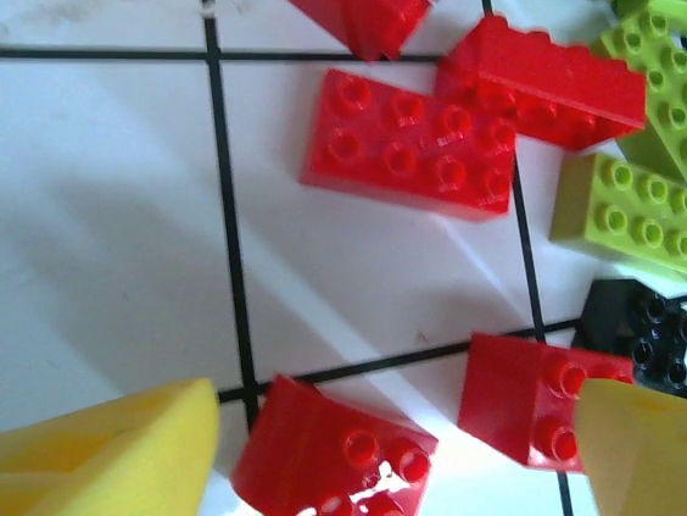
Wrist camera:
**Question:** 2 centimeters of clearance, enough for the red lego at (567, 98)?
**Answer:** No

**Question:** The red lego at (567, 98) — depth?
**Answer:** 14.9 centimeters

